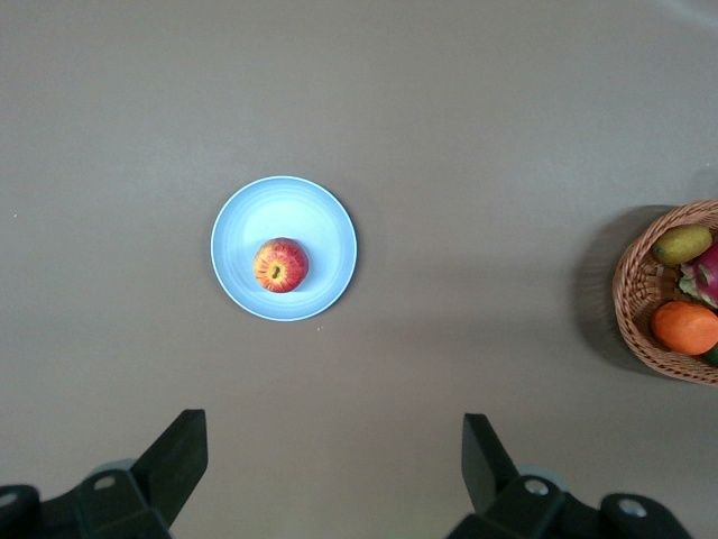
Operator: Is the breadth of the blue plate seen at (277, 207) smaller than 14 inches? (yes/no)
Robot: Yes.
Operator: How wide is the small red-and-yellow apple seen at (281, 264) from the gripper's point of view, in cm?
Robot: 7.0 centimeters
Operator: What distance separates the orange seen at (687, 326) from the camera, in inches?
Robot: The orange seen at (687, 326) sits about 22.2 inches away.
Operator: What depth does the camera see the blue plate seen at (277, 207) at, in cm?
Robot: Estimated at 60.5 centimeters.
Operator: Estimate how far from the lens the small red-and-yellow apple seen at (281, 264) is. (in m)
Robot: I'd estimate 0.561 meters.
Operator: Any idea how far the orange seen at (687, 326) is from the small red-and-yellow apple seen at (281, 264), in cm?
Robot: roughly 53.7 centimeters
